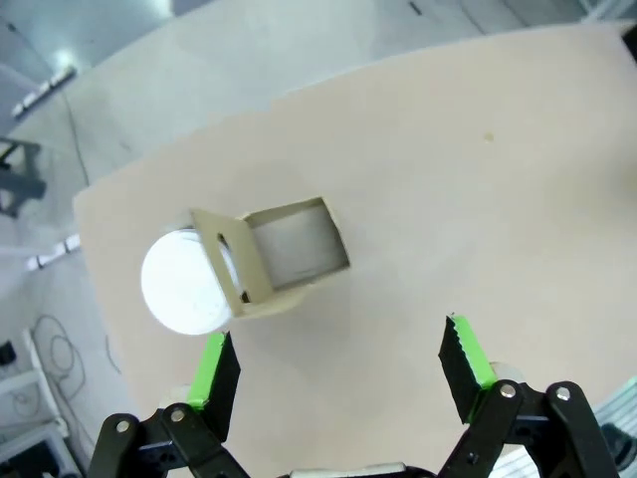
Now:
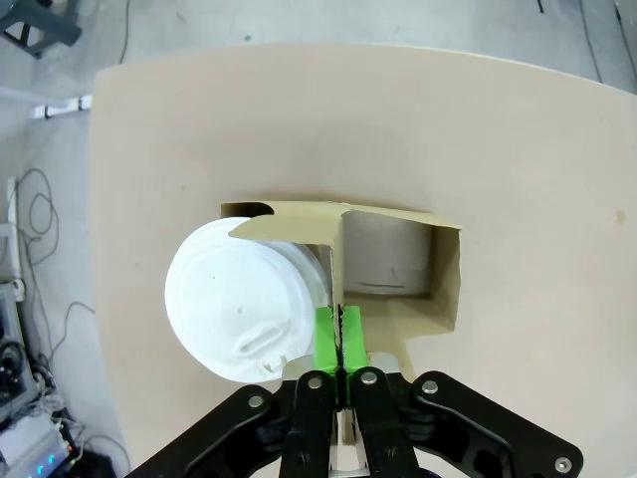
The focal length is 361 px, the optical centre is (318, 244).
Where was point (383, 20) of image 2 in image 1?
[290, 84]
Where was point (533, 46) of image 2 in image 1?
[424, 47]
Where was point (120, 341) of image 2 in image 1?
[145, 387]
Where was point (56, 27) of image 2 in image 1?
[21, 185]
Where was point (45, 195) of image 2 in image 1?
[61, 336]
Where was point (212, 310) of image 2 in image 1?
[170, 286]
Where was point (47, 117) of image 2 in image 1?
[40, 266]
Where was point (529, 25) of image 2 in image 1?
[413, 31]
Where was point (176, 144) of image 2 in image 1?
[142, 227]
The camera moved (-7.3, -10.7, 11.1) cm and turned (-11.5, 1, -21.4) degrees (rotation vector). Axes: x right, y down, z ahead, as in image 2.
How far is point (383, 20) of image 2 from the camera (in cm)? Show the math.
Match in image 1: (290, 84)
Lens distortion: too large to triangulate
Depth: about 110.2 cm
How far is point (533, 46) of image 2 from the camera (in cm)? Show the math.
Match in image 1: (424, 47)
Lens distortion: too large to triangulate
Depth: about 105.4 cm
